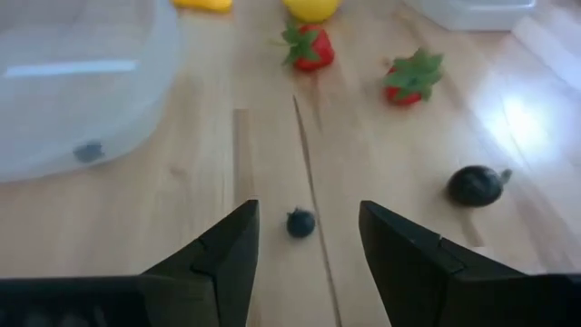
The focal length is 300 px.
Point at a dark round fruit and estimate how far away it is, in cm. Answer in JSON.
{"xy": [301, 218], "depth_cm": 15.0}
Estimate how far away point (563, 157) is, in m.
0.197
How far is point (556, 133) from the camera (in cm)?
21.0
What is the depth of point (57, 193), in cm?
16.5
